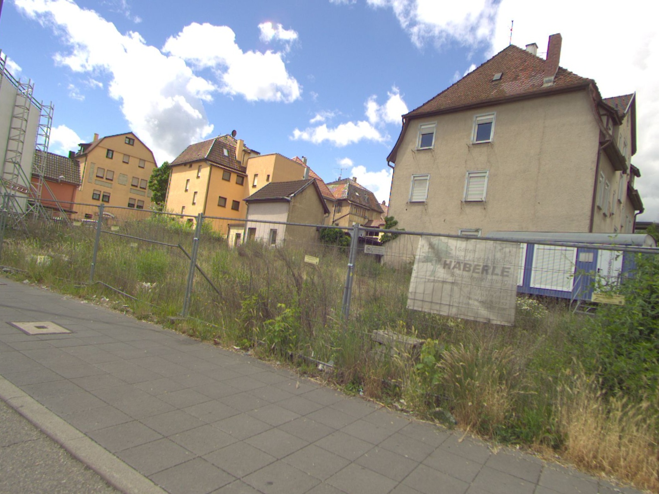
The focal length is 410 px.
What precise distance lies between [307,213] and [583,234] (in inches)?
622

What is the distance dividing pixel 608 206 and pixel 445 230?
778 cm

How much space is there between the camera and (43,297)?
27.8ft

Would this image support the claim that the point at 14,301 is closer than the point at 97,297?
Yes

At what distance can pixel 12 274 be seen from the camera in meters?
10.2

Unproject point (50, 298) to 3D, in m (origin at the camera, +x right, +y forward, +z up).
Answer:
(-5.60, 8.35, -1.00)

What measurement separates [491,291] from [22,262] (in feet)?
37.2

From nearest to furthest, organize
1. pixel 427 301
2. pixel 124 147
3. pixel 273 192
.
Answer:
pixel 427 301 < pixel 273 192 < pixel 124 147

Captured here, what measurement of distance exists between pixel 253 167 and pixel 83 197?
2690cm

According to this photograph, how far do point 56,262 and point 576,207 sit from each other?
19019 mm

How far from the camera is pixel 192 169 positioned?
51.3 metres

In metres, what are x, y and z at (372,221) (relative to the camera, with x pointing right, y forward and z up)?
(7.26, 67.71, 4.12)

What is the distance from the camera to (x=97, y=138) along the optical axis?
67.4 meters

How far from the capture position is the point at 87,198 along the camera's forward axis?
59078 millimetres

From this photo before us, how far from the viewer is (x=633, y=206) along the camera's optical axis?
2550 centimetres

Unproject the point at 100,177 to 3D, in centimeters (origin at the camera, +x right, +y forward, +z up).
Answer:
(-3316, 6035, 968)

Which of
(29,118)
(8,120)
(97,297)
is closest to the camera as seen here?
(97,297)

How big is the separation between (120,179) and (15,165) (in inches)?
1847

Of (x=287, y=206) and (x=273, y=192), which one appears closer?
(x=287, y=206)

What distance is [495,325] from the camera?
4.34m

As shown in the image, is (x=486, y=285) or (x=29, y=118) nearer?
(x=486, y=285)

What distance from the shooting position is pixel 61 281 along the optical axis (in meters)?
9.65

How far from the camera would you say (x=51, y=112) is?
2208 cm
